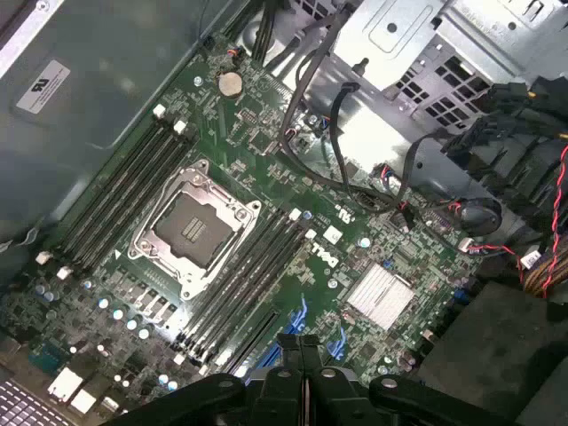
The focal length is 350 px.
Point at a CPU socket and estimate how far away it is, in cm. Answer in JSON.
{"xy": [196, 225], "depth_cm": 29.5}
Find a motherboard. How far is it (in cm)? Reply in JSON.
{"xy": [200, 248], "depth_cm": 29.5}
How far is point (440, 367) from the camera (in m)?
0.292
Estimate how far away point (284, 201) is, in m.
0.296
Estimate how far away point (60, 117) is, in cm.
22.3
